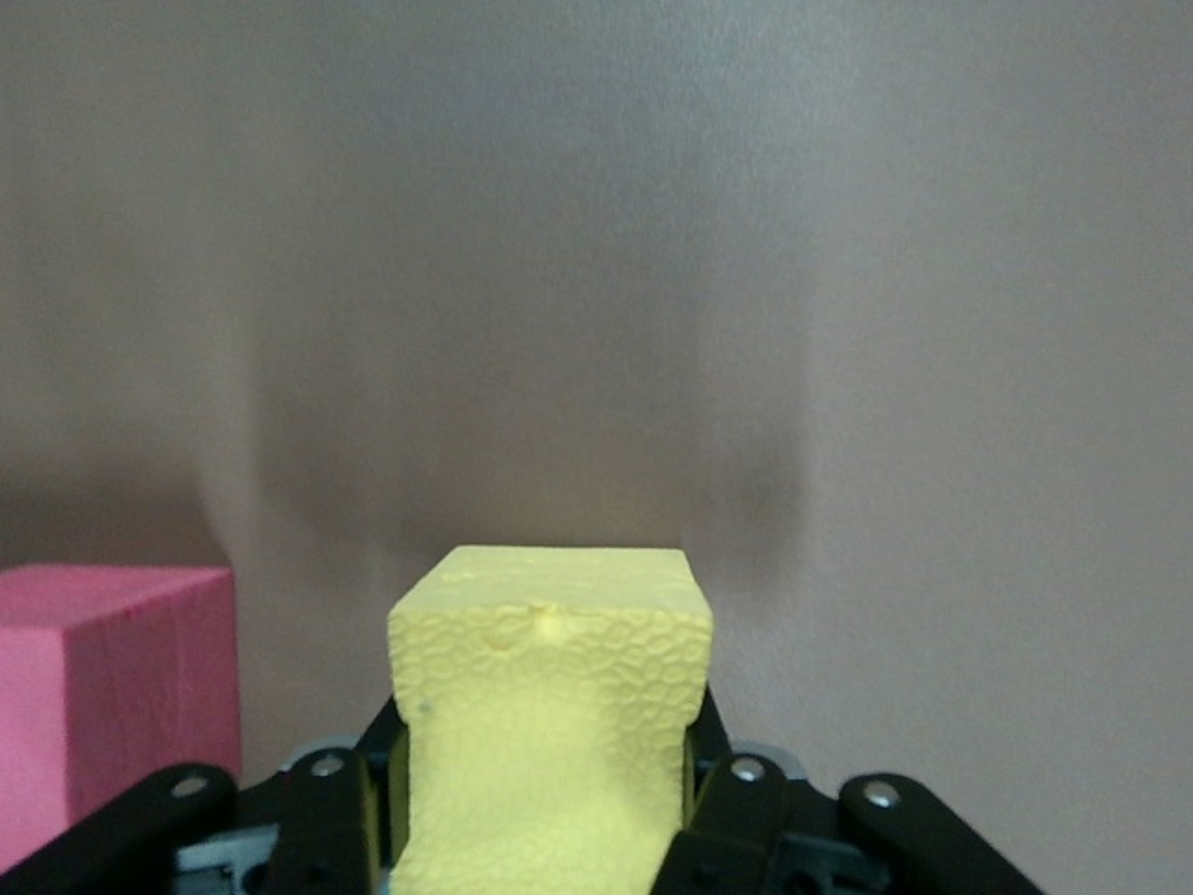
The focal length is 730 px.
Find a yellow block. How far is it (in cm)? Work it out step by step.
Location: (552, 662)
Edge pixels: (407, 720), (690, 720)
Size in pixels = 690 - 407 = 283 px
Real size ≈ 5.1 cm
Depth = focal length * real size / size in pixels = 730 * 5.1 / 283 = 13.2 cm
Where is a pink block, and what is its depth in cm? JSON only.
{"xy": [118, 657], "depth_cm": 15.5}
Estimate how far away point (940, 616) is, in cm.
18.8
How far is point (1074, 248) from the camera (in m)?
0.182
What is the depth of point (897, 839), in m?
0.098
